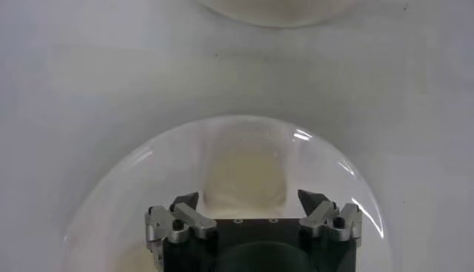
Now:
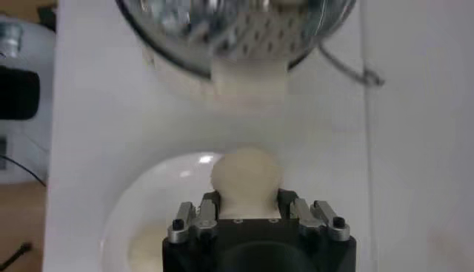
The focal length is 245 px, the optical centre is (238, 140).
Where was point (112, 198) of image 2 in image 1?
[80, 194]
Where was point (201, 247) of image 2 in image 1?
on the gripper
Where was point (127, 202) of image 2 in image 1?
[103, 204]
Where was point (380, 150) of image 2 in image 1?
out of view
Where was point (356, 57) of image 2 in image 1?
out of view
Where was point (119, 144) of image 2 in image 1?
[91, 98]
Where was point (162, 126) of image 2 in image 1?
[168, 68]
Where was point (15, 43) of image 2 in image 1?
out of view
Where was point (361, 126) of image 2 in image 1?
out of view
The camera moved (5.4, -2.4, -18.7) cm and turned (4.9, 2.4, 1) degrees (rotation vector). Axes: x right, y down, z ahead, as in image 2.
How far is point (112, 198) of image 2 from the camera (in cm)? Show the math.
Same point in image 1: (80, 194)
Lens distortion: small
With the camera's turn undone = (80, 194) rotated by (-4.9, -2.4, -1) degrees = (62, 221)
Parallax in x = 62 - 112 = -50 px
Pixels from centre = 62 - 238 = -176 px
Depth = (focal length * move right - pixels from centre * move ahead) / parallax = (245 * 5.4 - (-176) * (-18.7)) / (-50) = (1323 - 3291.2) / (-50) = -1968.2 / (-50) = 39.4 cm
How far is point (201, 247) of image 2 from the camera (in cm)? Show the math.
Same point in image 1: it moves with the camera, so can't triangulate
Estimated depth ≈ 14.0 cm
